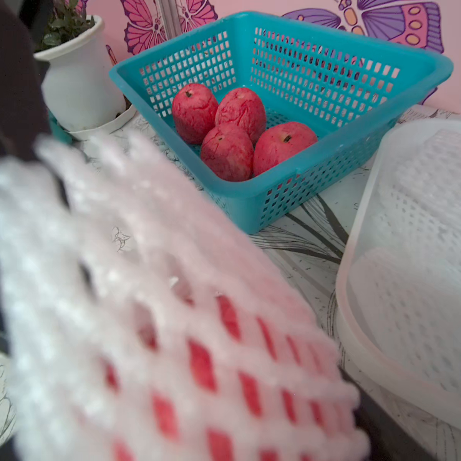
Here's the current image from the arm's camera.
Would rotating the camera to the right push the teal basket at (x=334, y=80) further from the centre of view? no
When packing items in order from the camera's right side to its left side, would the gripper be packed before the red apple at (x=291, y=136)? no
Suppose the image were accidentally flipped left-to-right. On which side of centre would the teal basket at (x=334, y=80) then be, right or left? left
